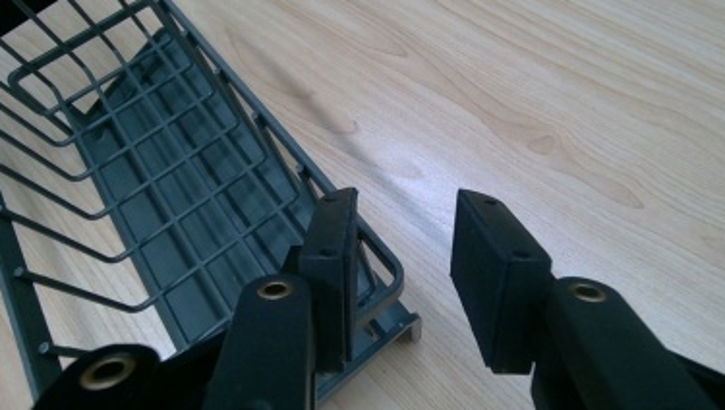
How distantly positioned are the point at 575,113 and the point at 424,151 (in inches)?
3.47

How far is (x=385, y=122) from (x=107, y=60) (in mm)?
219

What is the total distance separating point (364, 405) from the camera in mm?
184

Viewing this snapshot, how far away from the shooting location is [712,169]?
0.208 m

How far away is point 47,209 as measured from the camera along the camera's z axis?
0.263 meters

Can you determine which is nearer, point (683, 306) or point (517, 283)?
point (517, 283)

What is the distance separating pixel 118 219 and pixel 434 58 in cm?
21.1

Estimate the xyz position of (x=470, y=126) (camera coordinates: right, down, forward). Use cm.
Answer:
(6.2, -4.5, 24.1)

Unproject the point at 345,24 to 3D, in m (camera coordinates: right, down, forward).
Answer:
(-0.012, -0.126, 0.294)

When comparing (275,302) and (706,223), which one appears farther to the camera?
(706,223)

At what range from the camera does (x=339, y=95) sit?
26.5 centimetres

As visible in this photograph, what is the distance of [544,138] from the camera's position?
0.231m

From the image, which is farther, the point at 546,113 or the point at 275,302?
the point at 546,113

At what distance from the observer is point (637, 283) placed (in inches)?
7.46

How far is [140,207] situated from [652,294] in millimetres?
274

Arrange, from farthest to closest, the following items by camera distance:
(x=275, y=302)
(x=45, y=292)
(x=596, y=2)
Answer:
(x=596, y=2)
(x=45, y=292)
(x=275, y=302)

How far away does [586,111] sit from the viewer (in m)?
0.234

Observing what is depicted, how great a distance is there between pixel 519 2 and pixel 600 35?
5.7 cm

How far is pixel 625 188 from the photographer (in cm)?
21.1

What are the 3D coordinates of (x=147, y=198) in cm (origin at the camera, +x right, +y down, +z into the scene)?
(-12.8, -0.4, 25.3)

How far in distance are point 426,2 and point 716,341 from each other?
25.5 centimetres

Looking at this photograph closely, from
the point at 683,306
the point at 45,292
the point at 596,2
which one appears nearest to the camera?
the point at 683,306

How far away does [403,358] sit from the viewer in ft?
0.623
